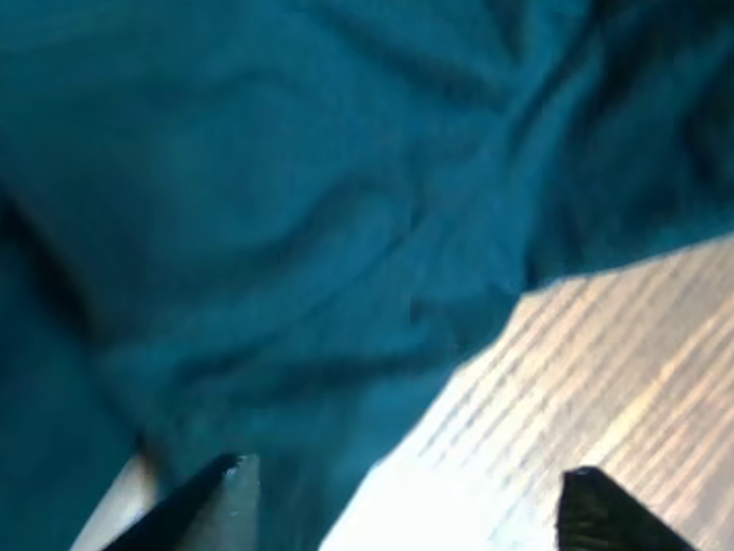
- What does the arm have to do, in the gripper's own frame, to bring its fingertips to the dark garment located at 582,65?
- 4.8 centimetres to the right, 3.7 centimetres up, 11.9 centimetres forward
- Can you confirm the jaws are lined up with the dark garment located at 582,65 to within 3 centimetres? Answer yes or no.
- no
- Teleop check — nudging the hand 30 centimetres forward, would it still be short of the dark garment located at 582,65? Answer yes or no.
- no
